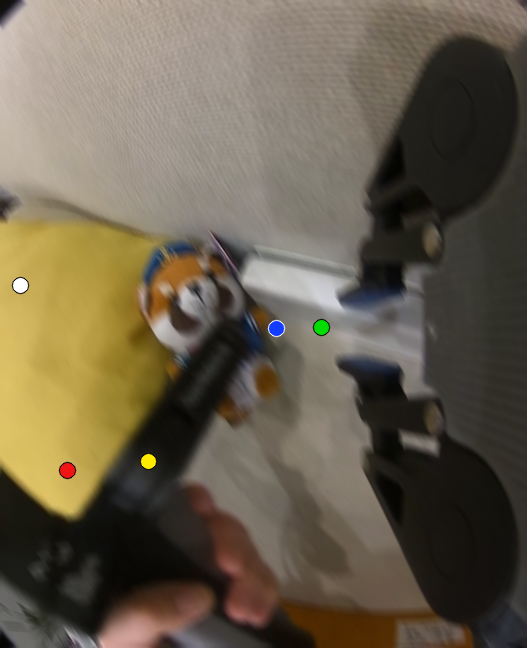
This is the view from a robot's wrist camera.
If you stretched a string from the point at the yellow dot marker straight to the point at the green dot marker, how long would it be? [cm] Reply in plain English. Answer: 14.8cm
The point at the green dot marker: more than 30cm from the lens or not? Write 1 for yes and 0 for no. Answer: 0
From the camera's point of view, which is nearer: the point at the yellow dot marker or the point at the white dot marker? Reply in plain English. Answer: The point at the yellow dot marker is the nearer one.
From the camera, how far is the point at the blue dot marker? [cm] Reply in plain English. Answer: It's roughly 23.1cm from the lens.
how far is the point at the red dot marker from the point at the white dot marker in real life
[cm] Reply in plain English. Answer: I'd say 15.8cm.
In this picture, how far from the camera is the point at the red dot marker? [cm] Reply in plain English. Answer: 18.6cm, roughly.
